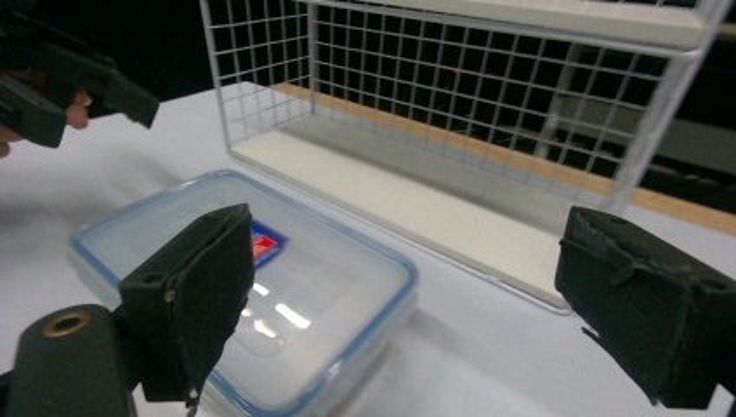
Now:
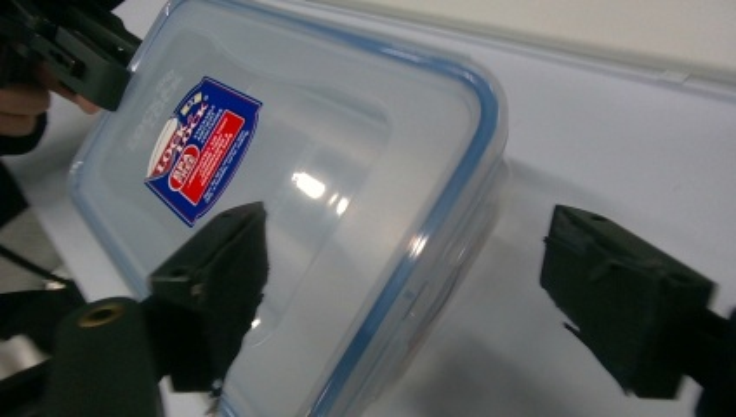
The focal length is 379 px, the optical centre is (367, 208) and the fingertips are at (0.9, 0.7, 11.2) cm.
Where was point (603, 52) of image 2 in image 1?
[458, 256]
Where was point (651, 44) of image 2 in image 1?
[482, 257]
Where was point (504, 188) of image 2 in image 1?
[402, 332]
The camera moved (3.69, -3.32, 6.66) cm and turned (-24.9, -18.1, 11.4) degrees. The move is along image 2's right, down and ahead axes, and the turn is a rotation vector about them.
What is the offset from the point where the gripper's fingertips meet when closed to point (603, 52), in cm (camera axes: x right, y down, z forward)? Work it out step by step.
Same point in image 1: (458, 256)
Lens distortion: small, but the parallax is too slight for a reliable depth
Depth: about 19.8 cm
Right of the camera: about 12.5 cm
Down from the camera: about -8.2 cm
From the fingertips = (right, down, depth) - fingertips = (12.5, -8.2, 19.8) - (0.9, 0.7, 11.2) = (11.6, -8.9, 8.6) cm
Is that point where the fingertips would close? no
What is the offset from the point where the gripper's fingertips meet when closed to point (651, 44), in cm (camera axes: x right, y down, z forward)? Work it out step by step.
Same point in image 1: (482, 257)
Lens distortion: small, but the parallax is too slight for a reliable depth
Depth: about 18.6 cm
Right of the camera: about 14.1 cm
Down from the camera: about -8.1 cm
From the fingertips = (right, down, depth) - fingertips = (14.1, -8.1, 18.6) - (0.9, 0.7, 11.2) = (13.2, -8.8, 7.4) cm
Is that point where the fingertips would close? no
